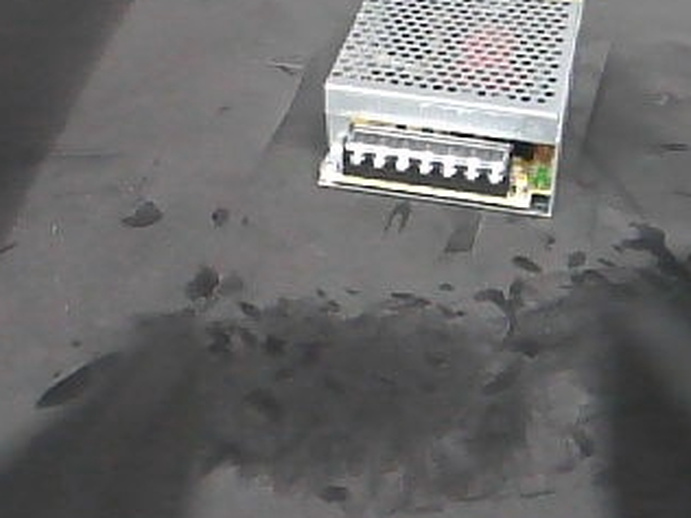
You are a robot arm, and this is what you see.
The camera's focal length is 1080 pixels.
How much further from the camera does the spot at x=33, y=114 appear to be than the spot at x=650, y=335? About 11.1 centimetres.
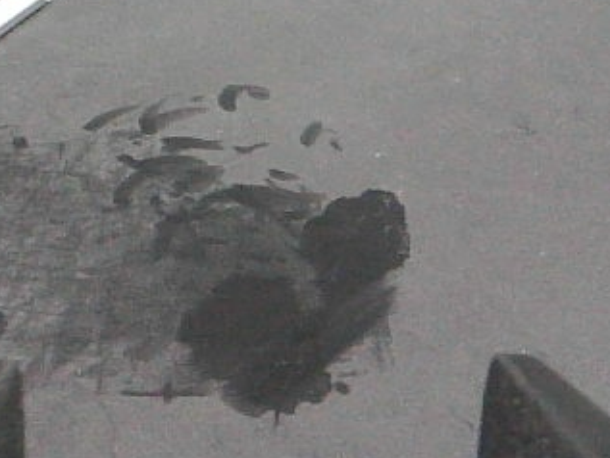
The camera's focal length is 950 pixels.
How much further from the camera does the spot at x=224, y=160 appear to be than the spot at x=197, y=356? About 6.0 centimetres.
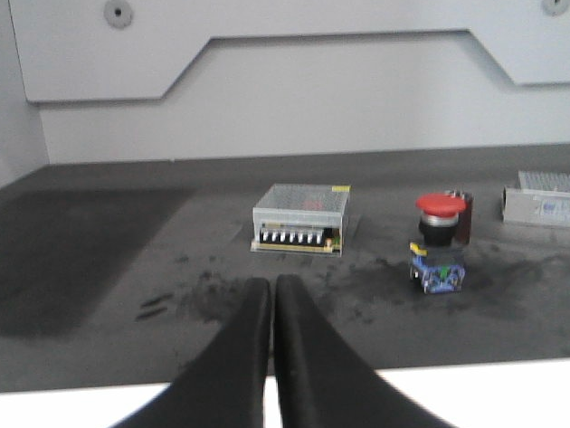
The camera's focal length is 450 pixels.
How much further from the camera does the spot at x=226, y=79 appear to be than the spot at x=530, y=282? About 50.6 centimetres.
